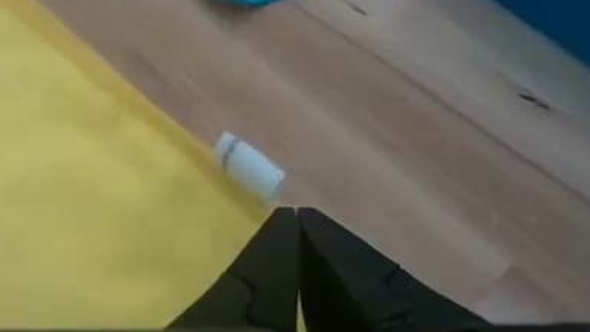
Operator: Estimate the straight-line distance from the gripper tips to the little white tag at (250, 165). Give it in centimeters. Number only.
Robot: 4.7
